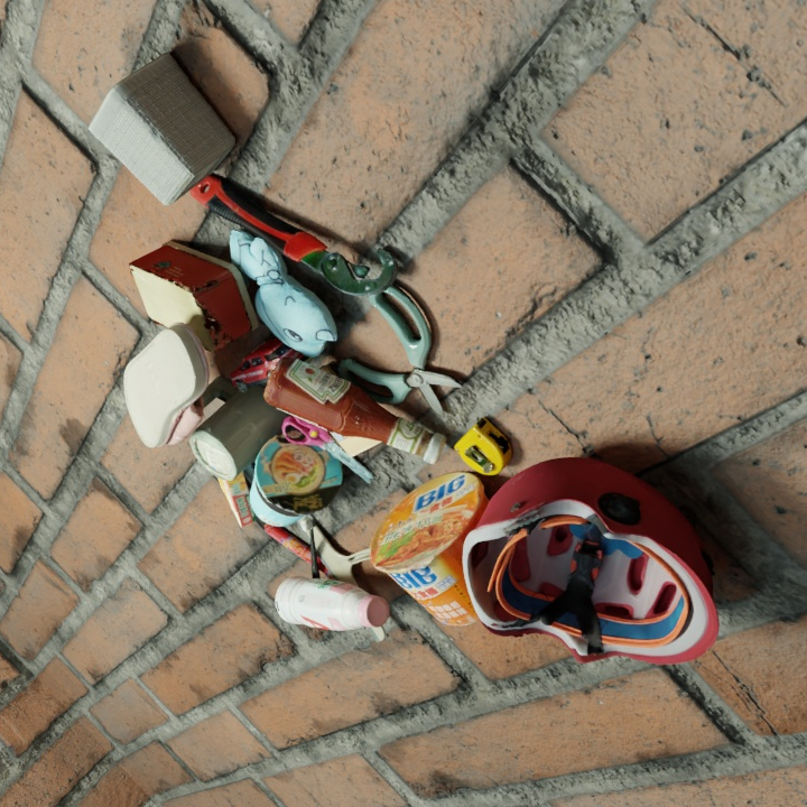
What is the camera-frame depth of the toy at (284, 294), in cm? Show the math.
Edges: (230, 233), (331, 344)
Physical size across the line of sight ≈ 16.6 cm
Size in the image = √((331 − 230)² + (344 − 233)²) = 150 px
Focal length ≈ 1030 px
Distance from the camera = focal length × physical size ÷ size in the image = 1030 × 16.6 ÷ 150 = 114.0 cm
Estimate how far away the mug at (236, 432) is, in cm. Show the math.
Edges: (195, 457), (264, 388)
Physical size across the line of sight ≈ 12.4 cm
Size in the image = √((264 − 195)² + (457 − 388)²) = 98 px
Distance from the camera = focal length × physical size ÷ size in the image = 1030 × 12.4 ÷ 98 = 130.3 cm
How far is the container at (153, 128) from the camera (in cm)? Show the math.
Edges: (121, 81), (202, 179)
Physical size across the line of sight ≈ 13.2 cm
Size in the image = √((202 − 121)² + (179 − 81)²) = 127 px
Distance from the camera = focal length × physical size ÷ size in the image = 1030 × 13.2 ÷ 127 = 107.1 cm
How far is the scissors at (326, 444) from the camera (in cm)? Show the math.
Edges: (280, 427), (373, 475)
Physical size across the line of sight ≈ 12.9 cm
Size in the image = √((373 − 280)² + (475 − 427)²) = 105 px
Distance from the camera = focal length × physical size ÷ size in the image = 1030 × 12.9 ÷ 105 = 126.5 cm
